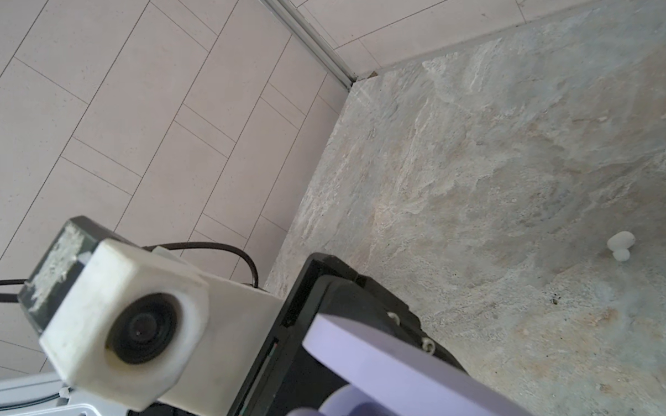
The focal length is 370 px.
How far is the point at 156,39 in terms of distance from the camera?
2.242 feet

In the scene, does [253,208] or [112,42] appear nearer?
[112,42]

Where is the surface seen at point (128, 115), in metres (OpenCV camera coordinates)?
(-0.381, -0.157, 0.658)

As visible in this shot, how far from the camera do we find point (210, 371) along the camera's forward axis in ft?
0.41

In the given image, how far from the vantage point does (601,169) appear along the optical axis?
44.4 centimetres

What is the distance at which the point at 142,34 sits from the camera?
668mm

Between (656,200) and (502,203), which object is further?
(502,203)

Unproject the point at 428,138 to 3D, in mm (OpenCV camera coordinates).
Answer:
(154, -105, 650)

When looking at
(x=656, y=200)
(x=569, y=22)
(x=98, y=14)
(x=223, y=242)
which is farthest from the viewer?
(x=223, y=242)

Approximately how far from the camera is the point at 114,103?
0.64 meters

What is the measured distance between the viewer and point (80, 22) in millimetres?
608

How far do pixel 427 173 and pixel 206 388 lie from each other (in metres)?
0.53

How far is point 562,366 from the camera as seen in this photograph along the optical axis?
37.6 centimetres

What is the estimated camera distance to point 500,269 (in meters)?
0.46

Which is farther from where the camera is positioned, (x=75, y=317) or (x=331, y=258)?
(x=331, y=258)

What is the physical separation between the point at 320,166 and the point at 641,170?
0.54 m

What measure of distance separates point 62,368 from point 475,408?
0.284 feet

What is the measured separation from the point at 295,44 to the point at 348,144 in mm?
267

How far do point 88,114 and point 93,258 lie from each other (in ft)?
2.19

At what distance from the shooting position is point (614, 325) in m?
0.37

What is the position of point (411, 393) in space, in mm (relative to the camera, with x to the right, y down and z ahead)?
(13, 31, 65)

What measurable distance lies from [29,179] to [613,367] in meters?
0.80

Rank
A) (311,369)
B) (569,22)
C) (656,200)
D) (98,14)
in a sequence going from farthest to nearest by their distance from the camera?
(98,14) > (569,22) > (656,200) > (311,369)
